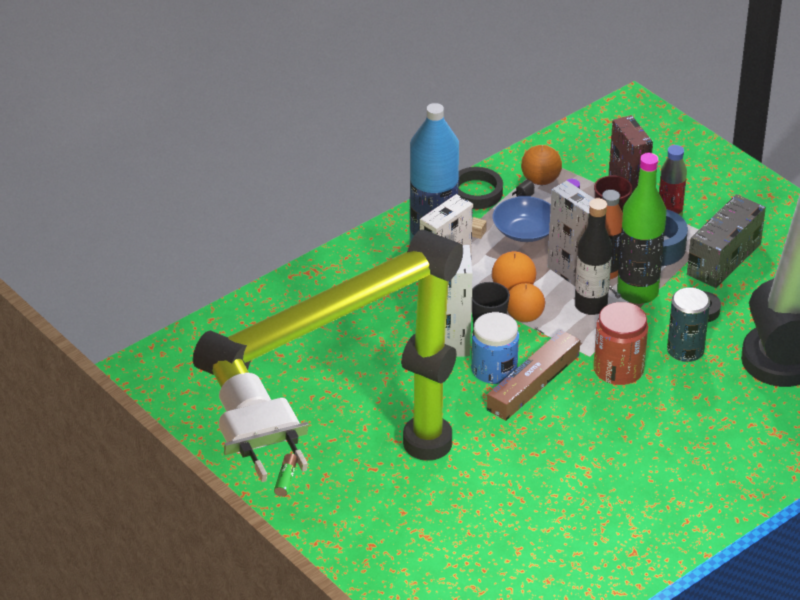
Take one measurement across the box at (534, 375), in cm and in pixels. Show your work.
Real span ~ 5.3 cm
Opposite edges: (523, 363), (543, 386)
Span in pixels = sqrt((543 - 523)**2 + (386 - 363)**2) = 30 px
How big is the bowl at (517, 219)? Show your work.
Real span ~ 10.6 cm
Opposite edges: (493, 219), (549, 219)
Span in pixels = 549 - 493 = 56 px
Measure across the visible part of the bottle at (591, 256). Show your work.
Real span ~ 5.8 cm
Opposite edges: (577, 255), (610, 258)
Span in pixels = sqrt((610 - 577)**2 + (258 - 255)**2) = 33 px
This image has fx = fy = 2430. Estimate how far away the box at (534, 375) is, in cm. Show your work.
Depth = focal length * real span / span in pixels = 2430 * 5.3 / 30 = 429.3 cm
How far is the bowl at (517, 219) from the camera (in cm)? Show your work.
Depth = focal length * real span / span in pixels = 2430 * 10.6 / 56 = 460.0 cm
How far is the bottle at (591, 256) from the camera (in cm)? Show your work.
Depth = focal length * real span / span in pixels = 2430 * 5.8 / 33 = 427.1 cm
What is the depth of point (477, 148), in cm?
620.1
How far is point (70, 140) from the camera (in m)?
6.222
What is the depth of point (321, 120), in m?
6.289
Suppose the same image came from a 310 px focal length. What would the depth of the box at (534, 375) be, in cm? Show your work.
Depth = focal length * real span / span in pixels = 310 * 5.3 / 30 = 54.8 cm
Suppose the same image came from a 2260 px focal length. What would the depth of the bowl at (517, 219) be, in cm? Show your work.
Depth = focal length * real span / span in pixels = 2260 * 10.6 / 56 = 427.8 cm
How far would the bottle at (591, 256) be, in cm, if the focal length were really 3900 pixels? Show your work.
Depth = focal length * real span / span in pixels = 3900 * 5.8 / 33 = 685.5 cm
